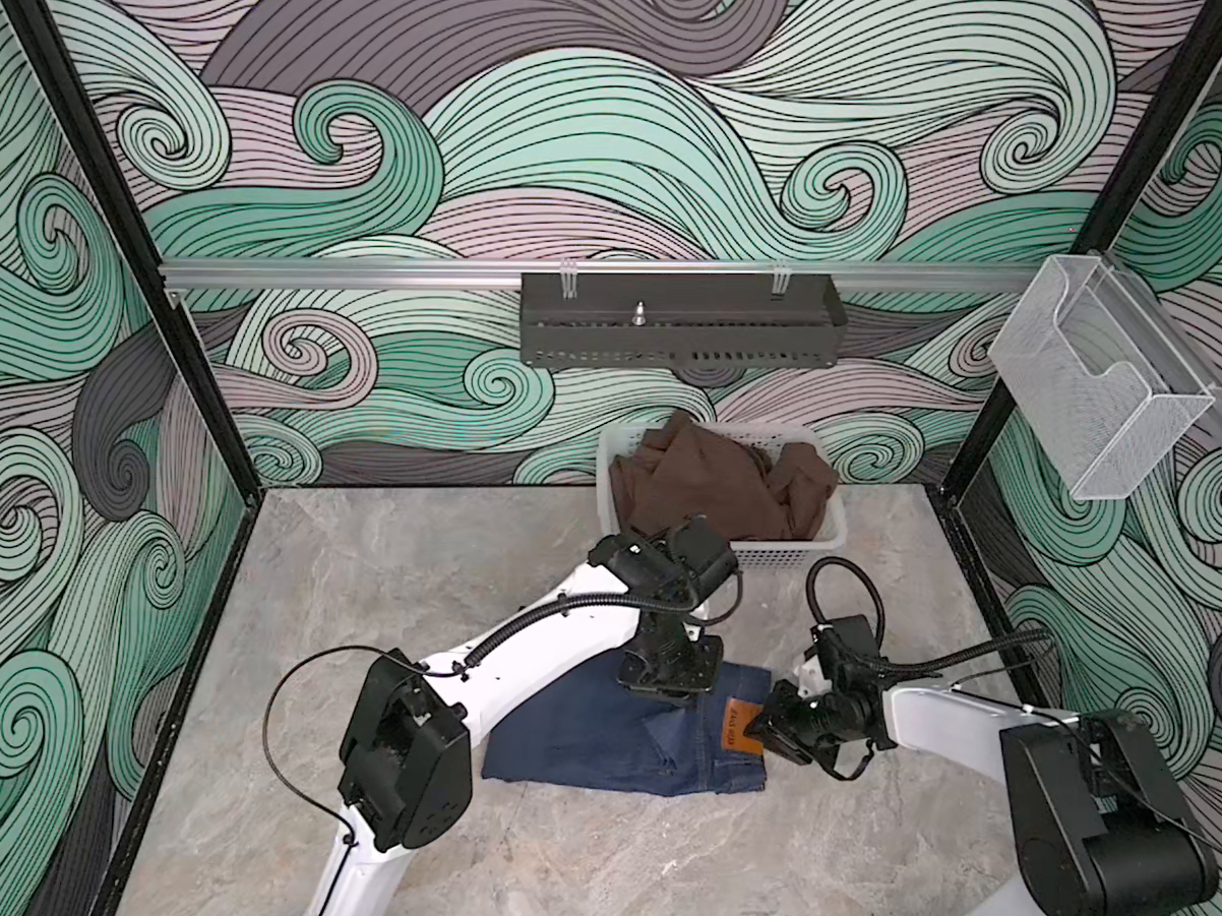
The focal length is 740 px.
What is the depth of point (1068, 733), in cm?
52.0
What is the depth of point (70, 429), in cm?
84.2
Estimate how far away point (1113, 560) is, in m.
0.935
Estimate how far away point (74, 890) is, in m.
0.836
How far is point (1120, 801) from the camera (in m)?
0.516
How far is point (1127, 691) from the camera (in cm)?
91.0
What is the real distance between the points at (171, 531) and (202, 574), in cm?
11.1
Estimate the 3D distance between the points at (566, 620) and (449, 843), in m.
0.434
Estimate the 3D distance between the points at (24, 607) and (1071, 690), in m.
1.279
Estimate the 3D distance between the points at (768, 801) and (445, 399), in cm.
75.1
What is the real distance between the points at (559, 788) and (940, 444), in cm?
86.0
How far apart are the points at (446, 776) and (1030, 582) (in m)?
0.976
